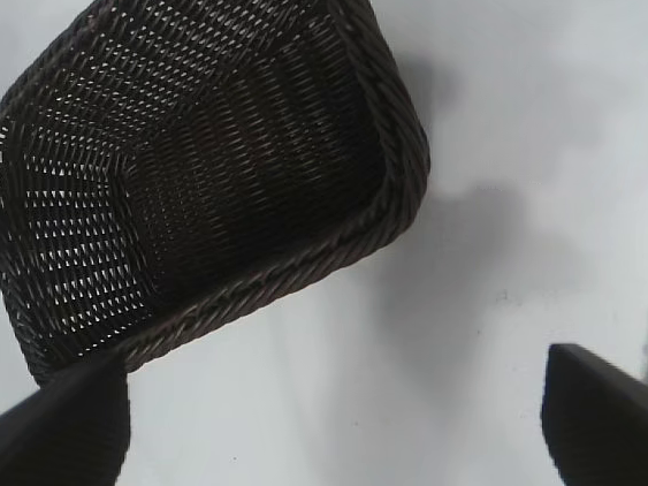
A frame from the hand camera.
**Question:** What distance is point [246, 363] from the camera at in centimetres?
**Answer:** approx. 38.3 cm

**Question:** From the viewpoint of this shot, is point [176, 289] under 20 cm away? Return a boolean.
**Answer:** false

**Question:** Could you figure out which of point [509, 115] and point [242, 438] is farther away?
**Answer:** point [242, 438]

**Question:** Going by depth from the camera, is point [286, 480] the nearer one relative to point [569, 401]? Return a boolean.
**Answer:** false

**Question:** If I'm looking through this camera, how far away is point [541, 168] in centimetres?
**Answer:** approx. 30.6 cm

